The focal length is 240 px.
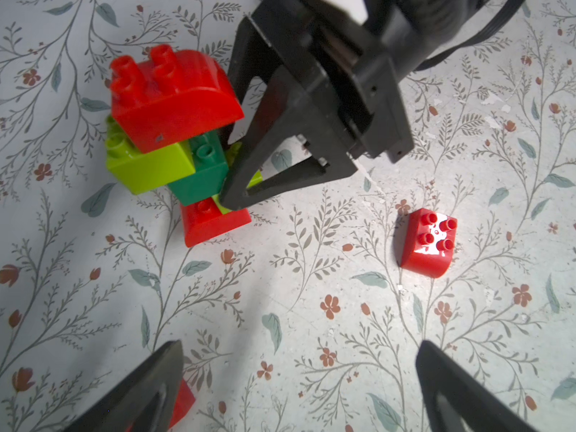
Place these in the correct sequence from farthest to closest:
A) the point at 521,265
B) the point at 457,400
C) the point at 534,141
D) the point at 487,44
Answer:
the point at 487,44 > the point at 534,141 > the point at 521,265 > the point at 457,400

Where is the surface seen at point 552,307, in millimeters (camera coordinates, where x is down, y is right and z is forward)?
(74, 230, 203)

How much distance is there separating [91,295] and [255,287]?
128mm

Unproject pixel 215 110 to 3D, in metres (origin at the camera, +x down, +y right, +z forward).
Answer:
(-0.040, -0.029, 0.100)

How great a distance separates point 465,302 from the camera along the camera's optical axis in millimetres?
202

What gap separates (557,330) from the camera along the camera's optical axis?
19.9cm

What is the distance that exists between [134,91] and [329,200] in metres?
0.161

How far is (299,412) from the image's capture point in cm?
18.4

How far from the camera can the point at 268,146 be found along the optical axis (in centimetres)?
10.7

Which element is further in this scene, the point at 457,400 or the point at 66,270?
the point at 66,270

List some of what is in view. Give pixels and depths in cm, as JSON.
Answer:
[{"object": "loose red brick", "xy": [426, 243], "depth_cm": 18.9}]

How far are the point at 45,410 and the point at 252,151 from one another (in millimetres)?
236

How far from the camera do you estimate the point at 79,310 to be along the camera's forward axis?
0.195m

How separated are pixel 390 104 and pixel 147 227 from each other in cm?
20.2

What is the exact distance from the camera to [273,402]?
7.29 inches

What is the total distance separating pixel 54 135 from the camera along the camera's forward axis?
222 mm

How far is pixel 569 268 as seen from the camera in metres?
0.210

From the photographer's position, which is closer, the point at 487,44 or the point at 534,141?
the point at 534,141
